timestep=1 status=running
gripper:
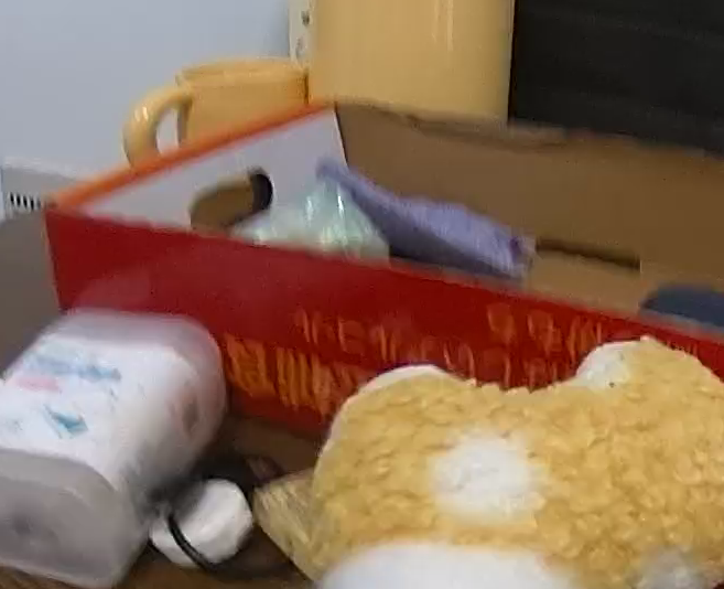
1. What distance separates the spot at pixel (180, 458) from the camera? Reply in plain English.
Its depth is about 0.236 meters.
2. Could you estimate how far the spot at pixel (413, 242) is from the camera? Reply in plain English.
Somewhere near 0.336 meters.
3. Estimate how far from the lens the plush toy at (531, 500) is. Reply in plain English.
Depth: 0.124 meters.
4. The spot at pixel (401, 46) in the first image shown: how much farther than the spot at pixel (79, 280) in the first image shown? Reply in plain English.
0.207 meters farther.
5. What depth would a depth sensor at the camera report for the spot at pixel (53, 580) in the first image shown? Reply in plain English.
Roughly 0.214 meters from the viewpoint.
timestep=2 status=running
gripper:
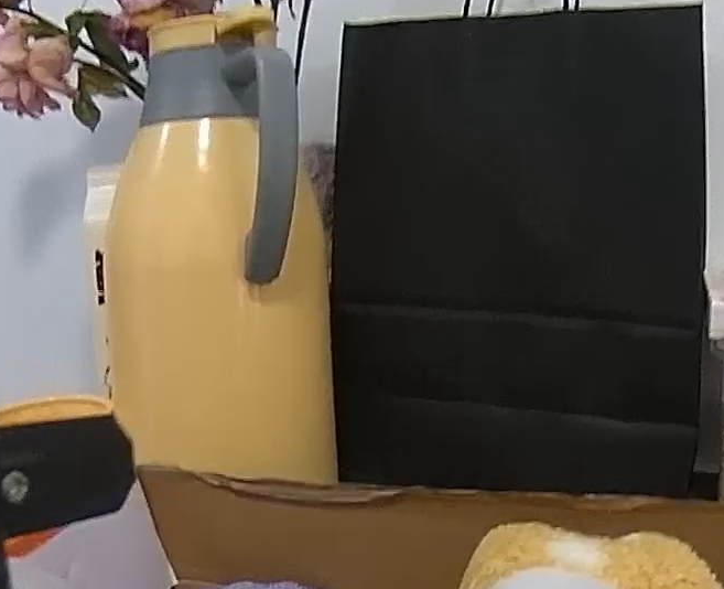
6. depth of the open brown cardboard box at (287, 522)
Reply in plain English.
Depth: 0.386 meters.
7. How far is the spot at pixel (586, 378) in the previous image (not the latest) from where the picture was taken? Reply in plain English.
That's 0.149 meters.
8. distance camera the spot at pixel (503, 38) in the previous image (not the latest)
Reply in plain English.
It's roughly 0.531 meters from the lens.
